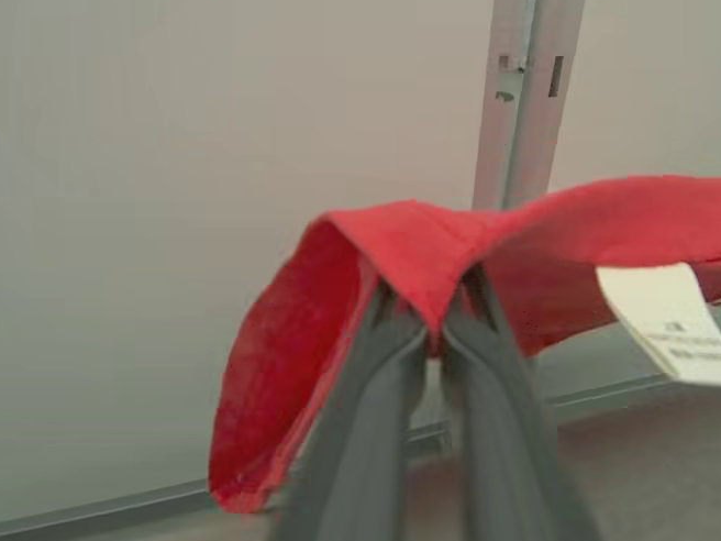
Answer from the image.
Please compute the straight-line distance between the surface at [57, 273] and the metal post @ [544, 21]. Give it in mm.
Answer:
415 millimeters
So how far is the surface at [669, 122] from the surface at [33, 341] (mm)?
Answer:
566 millimeters
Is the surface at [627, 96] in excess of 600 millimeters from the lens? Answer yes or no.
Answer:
no
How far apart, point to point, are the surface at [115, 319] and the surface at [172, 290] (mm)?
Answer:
50 millimeters
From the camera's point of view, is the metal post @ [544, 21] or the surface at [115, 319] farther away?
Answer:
the surface at [115, 319]
